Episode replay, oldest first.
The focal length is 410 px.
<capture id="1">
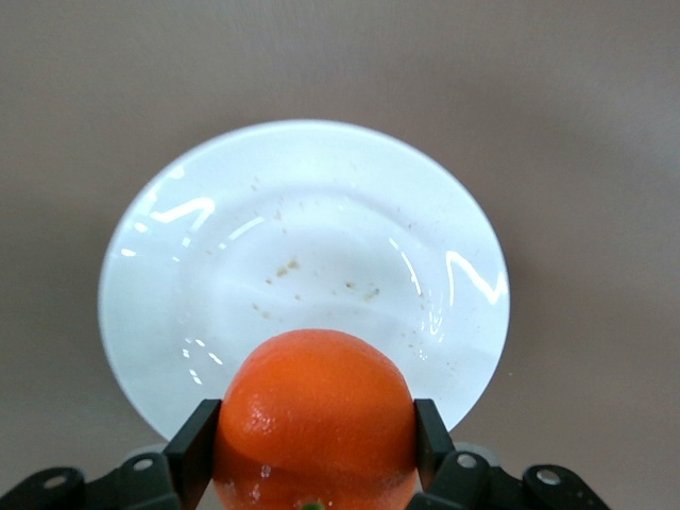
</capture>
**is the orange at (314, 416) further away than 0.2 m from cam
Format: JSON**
{"answer": false}

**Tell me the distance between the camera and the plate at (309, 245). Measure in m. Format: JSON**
{"answer_m": 0.245}

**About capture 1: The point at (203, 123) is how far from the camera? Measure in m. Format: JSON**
{"answer_m": 0.224}

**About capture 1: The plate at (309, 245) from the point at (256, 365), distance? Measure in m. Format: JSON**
{"answer_m": 0.114}

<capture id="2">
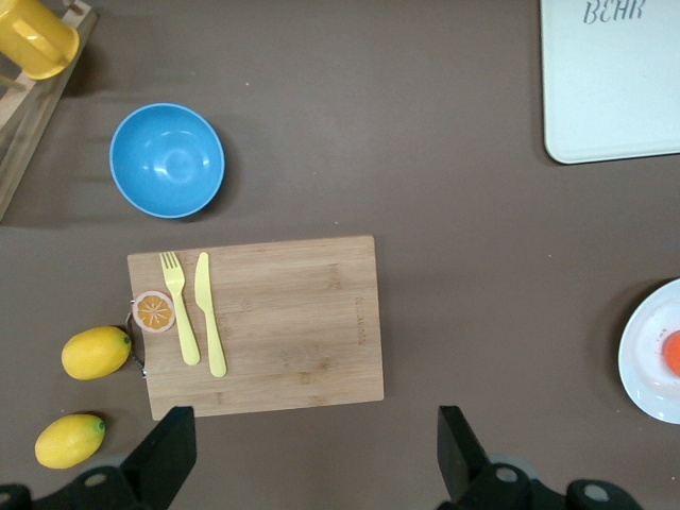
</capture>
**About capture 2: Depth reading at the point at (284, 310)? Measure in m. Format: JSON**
{"answer_m": 0.562}

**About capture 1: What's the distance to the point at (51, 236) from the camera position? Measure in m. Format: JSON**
{"answer_m": 0.238}

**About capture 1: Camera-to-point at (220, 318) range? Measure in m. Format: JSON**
{"answer_m": 0.257}

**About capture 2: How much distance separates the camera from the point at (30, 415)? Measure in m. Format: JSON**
{"answer_m": 0.580}

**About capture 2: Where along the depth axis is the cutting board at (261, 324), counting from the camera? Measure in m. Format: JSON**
{"answer_m": 0.563}

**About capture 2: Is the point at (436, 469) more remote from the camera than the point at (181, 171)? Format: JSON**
{"answer": true}

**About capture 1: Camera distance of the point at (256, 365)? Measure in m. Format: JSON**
{"answer_m": 0.140}

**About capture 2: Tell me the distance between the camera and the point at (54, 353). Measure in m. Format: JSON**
{"answer_m": 0.569}

